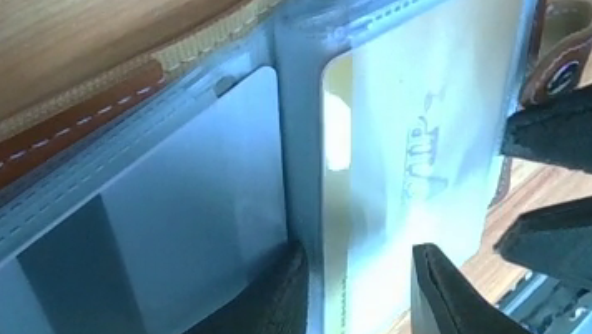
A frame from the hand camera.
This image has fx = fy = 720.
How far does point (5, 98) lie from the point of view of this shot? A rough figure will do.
10 centimeters.
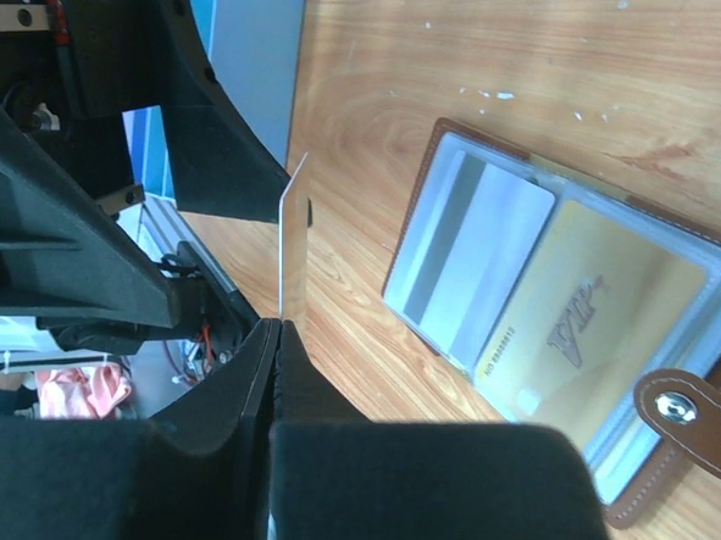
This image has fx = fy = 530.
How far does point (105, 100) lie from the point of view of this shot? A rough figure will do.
21 centimeters.
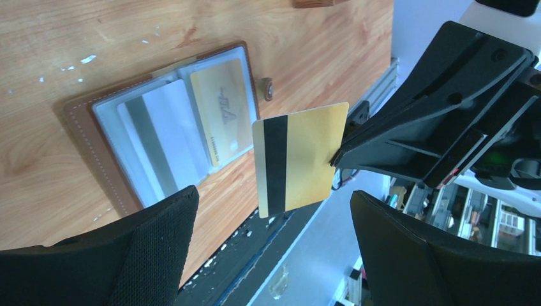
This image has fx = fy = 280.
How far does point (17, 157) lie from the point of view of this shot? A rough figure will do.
15 centimeters.
